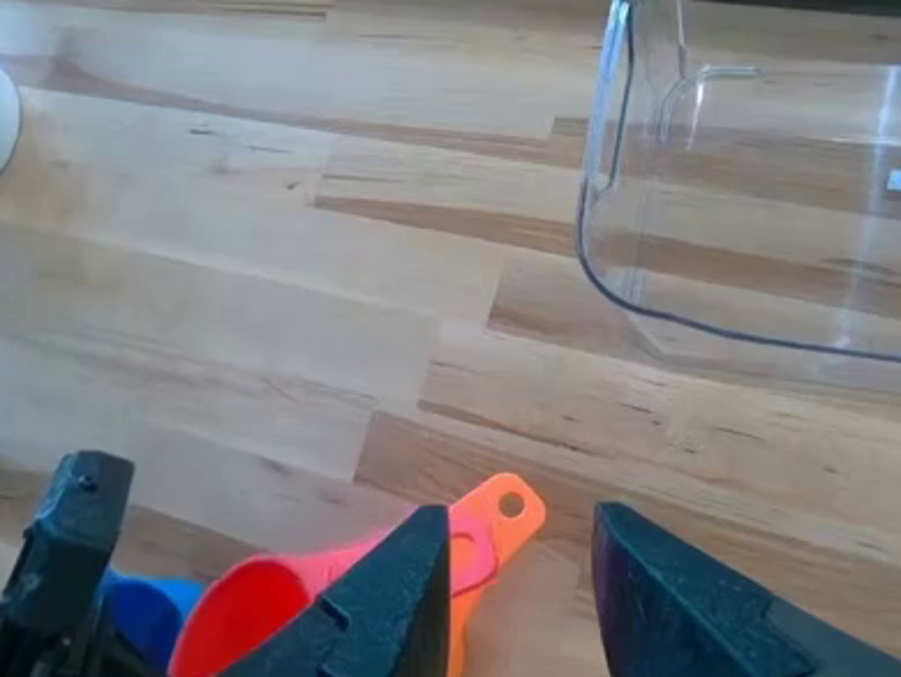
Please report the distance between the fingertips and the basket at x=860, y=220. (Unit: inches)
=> My estimate: 12 inches.
